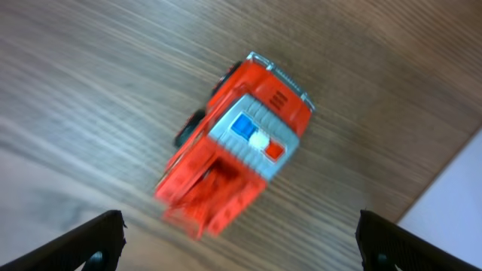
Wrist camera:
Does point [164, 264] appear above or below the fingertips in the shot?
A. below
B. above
A
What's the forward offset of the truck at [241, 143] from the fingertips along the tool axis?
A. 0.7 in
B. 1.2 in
B
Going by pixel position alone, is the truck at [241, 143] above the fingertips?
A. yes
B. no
A
